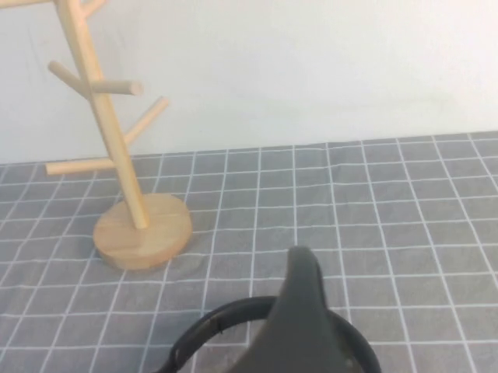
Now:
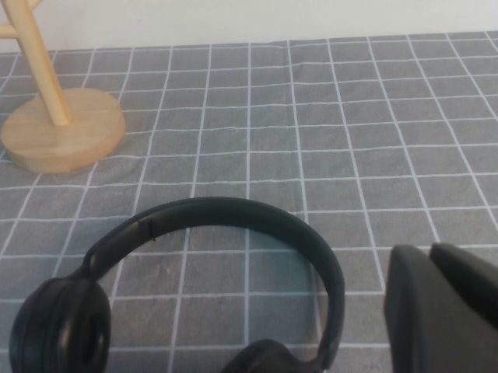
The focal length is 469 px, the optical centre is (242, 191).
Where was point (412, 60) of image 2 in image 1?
[438, 160]
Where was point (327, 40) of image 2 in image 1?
[361, 142]
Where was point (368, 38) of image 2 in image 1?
[397, 140]
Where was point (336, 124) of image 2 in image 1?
[371, 224]
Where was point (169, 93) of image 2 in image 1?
[226, 194]
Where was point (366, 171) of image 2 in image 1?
[400, 269]
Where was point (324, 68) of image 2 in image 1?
[359, 169]
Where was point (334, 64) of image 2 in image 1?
[367, 165]
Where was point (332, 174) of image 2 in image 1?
[369, 272]
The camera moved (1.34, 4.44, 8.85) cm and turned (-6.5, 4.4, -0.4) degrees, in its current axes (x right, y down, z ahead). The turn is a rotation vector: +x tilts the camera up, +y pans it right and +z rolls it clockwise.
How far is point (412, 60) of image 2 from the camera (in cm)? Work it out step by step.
Same point in image 1: (438, 160)
Lens distortion: small
Corrected for the turn = (438, 160) rotated by (6.5, -4.4, 0.4) degrees = (400, 109)
Shift in y = 109 - 60 = 49 px
Pixels from centre = 109 - 191 = -82 px
Depth = (focal length * move down - pixels from centre * move ahead) / shift = (469 * 4.44 - (-82) * 8.85) / 49 = (2082.36 - (-725.7)) / 49 = 2808.06 / 49 = 57.3 cm
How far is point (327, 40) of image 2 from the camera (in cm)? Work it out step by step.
Same point in image 1: (361, 142)
Lens distortion: small
Corrected for the turn = (361, 142) rotated by (6.5, -4.4, 0.4) degrees = (326, 89)
Shift in y = 89 - 40 = 49 px
Pixels from centre = 89 - 191 = -102 px
Depth = (focal length * move down - pixels from centre * move ahead) / shift = (469 * 4.44 - (-102) * 8.85) / 49 = (2082.36 - (-902.7)) / 49 = 2985.06 / 49 = 60.9 cm
